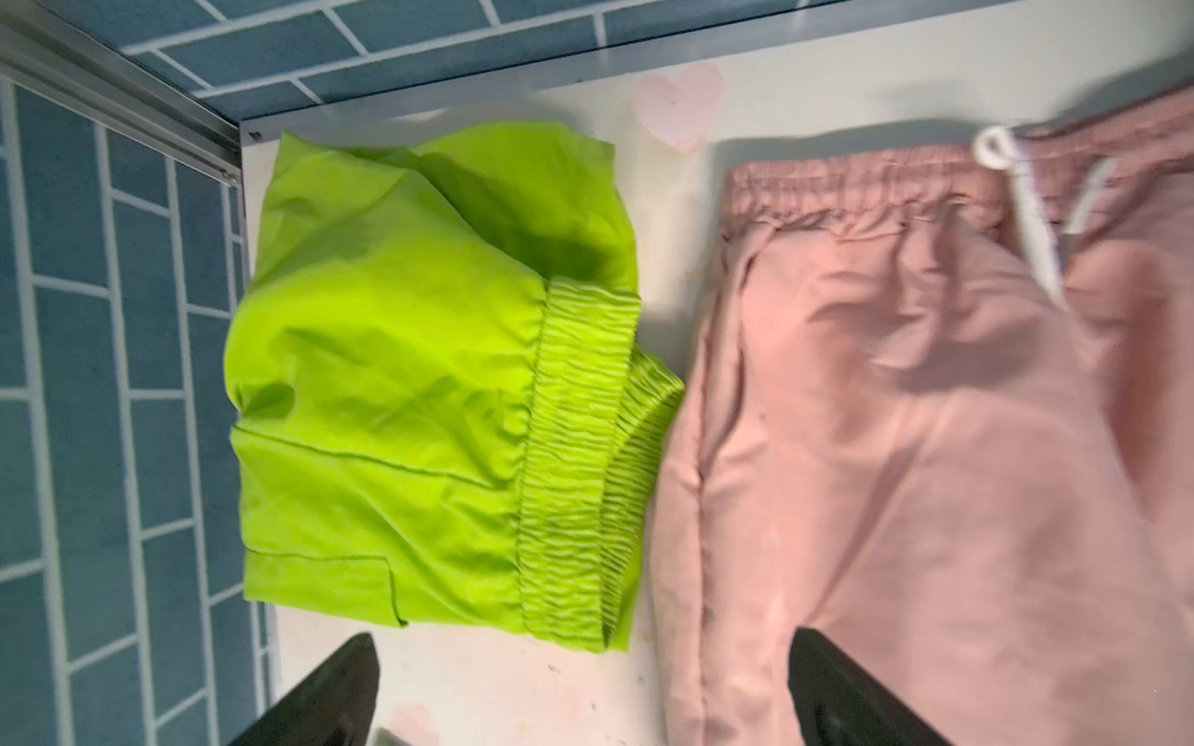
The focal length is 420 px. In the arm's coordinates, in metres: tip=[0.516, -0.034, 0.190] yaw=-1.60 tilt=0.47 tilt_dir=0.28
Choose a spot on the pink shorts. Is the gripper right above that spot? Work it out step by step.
Pink shorts: at (905, 452)
Where the gripper would land: (617, 497)
Gap right in the picture ≈ 0.151 m
Gap up in the picture ≈ 0.025 m
Picture right, in the arm's axes = (cos(yaw), sin(yaw)) = (cos(-1.60), sin(-1.60)) = (-0.029, -1.000)
Picture up, in the arm's axes = (-sin(yaw), cos(yaw)) = (1.000, -0.029)
Move = gap right × picture right + gap up × picture up = 0.151 × (-0.029, -1.000) + 0.025 × (1.000, -0.029) = (0.021, -0.152) m
New position = tip + move = (0.516, -0.034) + (0.021, -0.152) = (0.537, -0.186) m
Distance to move = √(0.021² + (-0.152)²) = 0.153 m
Lined up (within 0.02 m)? 0.153 ≥ 0.02, so no
